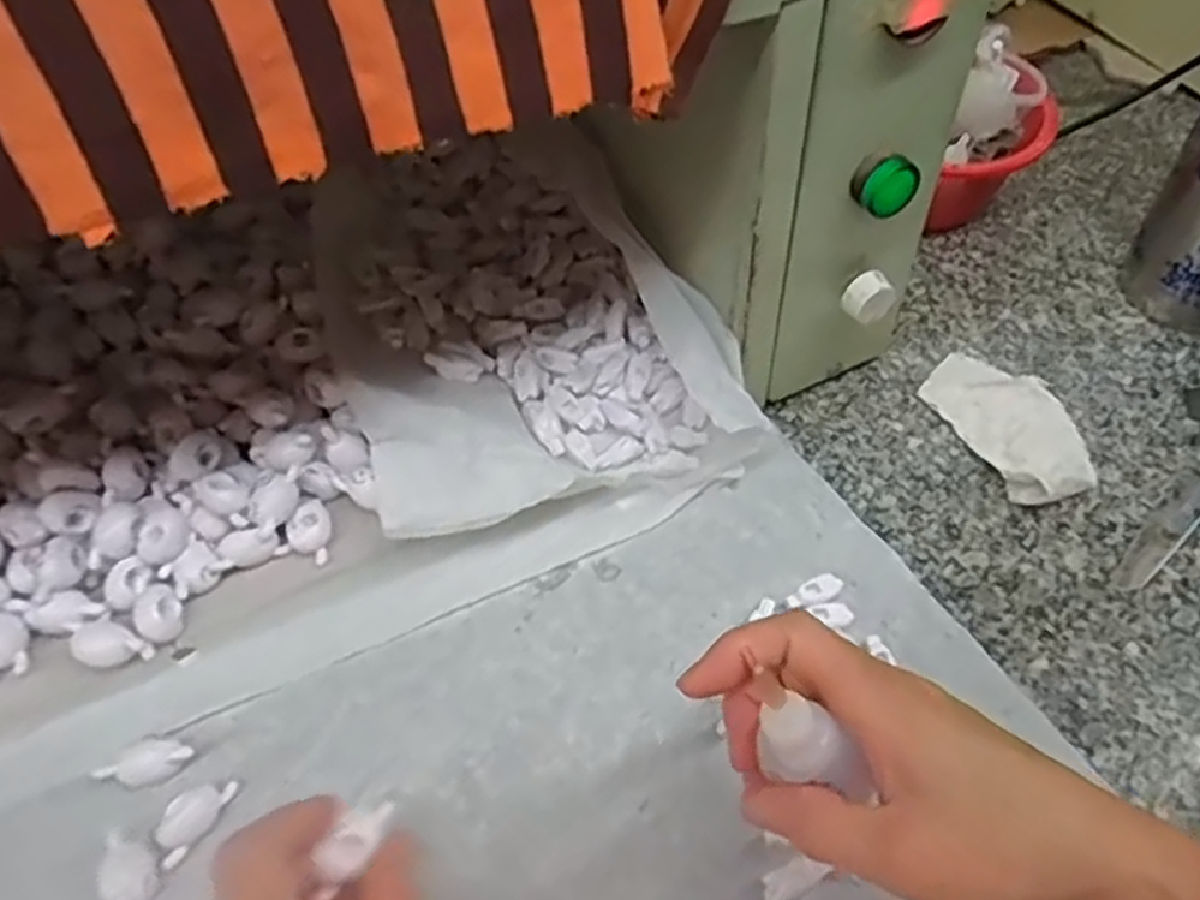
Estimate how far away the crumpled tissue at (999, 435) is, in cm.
50.1
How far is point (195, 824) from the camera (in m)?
0.339
